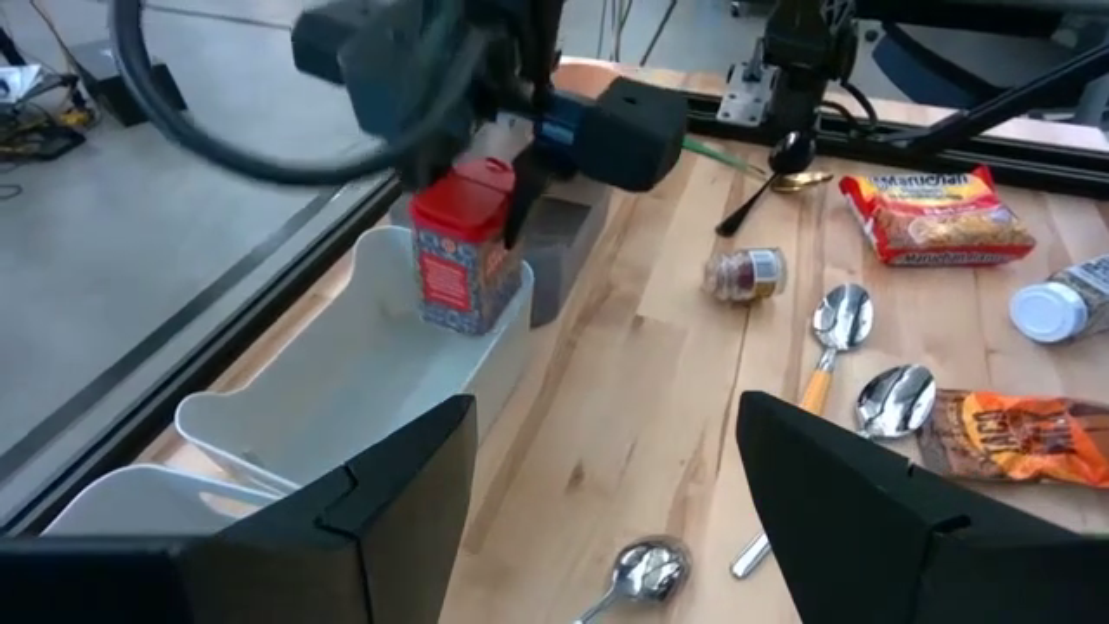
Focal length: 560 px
Question: How far is the small spice jar @ (x=745, y=274) away from the container @ (x=1061, y=305)? [cm] Reply in plain English.
Answer: Best guess: 22.9cm.

Question: 2.9cm of clearance, enough for the small spice jar @ (x=745, y=274)? Write 1 for yes and 0 for no.
Answer: 0

Question: Length of the small spice jar @ (x=745, y=274) (longest side)? [cm] Reply in plain English.
Answer: About 6.3cm, I think.

Question: Let me know the depth of the small spice jar @ (x=745, y=274). [cm] Reply in plain English.
Answer: The camera is 44.8cm from the small spice jar @ (x=745, y=274).

Question: Depth estimate for the container @ (x=1061, y=305), please. [cm] Reply in plain English.
Answer: It's 41.3cm away.

